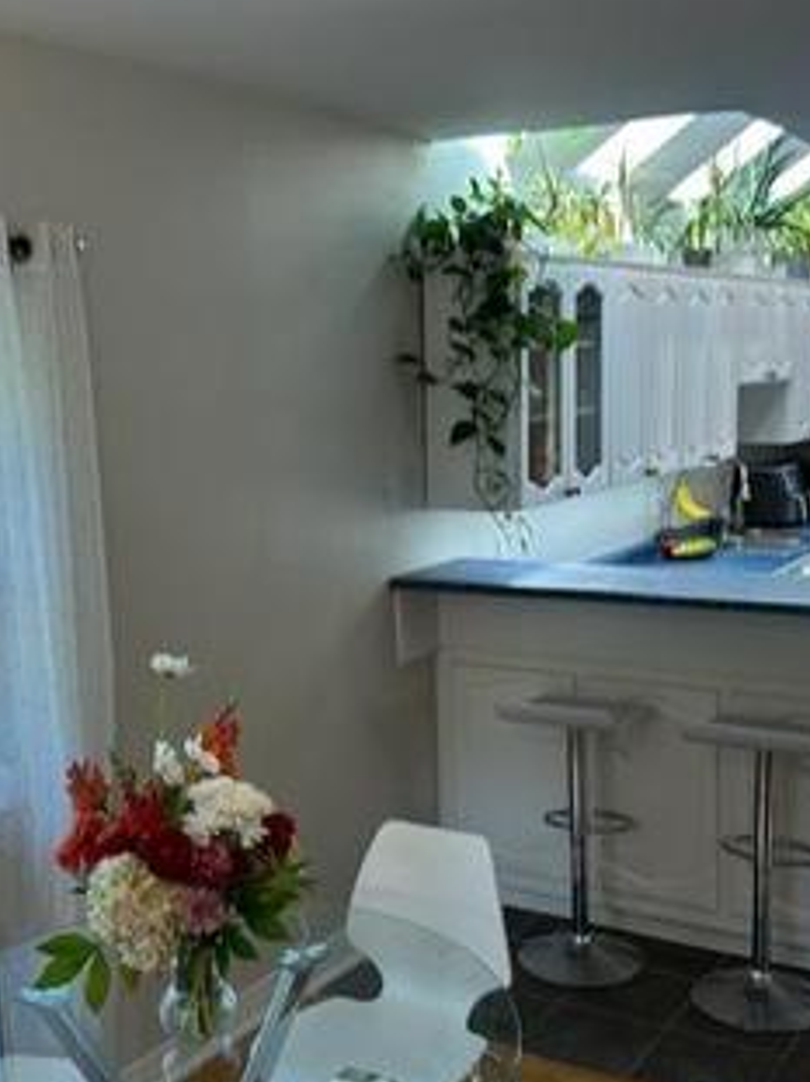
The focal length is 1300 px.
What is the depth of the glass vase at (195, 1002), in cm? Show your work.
Endpoints: (202, 959), (201, 1041)
True span ≈ 12.4 cm
Span in pixels = sqrt((202 - 201)^2 + (1041 - 959)^2) = 82 px
Depth = focal length * true span / span in pixels = 1300 * 12.4 / 82 = 196.6 cm
